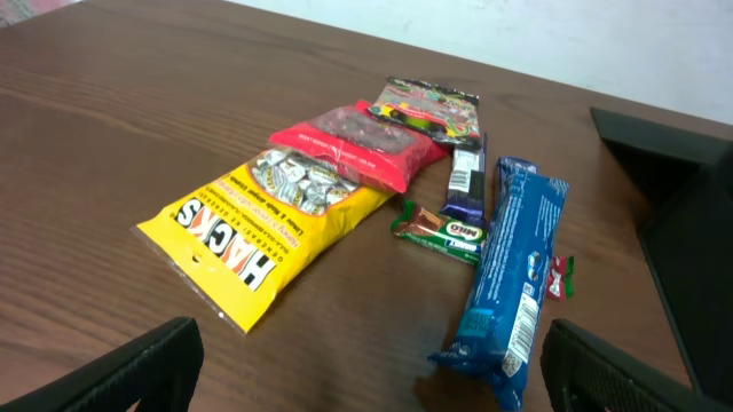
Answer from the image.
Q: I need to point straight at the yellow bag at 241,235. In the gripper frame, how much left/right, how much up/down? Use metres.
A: left by 0.09 metres, down by 0.05 metres
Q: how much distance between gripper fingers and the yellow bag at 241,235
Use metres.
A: 0.17 metres
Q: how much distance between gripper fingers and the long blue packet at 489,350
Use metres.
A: 0.13 metres
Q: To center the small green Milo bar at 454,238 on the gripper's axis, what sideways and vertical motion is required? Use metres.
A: right by 0.06 metres, down by 0.07 metres
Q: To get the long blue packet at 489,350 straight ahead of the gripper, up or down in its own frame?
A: down
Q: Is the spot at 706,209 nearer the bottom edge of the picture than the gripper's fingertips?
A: no
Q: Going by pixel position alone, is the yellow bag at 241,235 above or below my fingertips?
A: above
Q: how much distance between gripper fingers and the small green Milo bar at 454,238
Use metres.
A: 0.20 metres
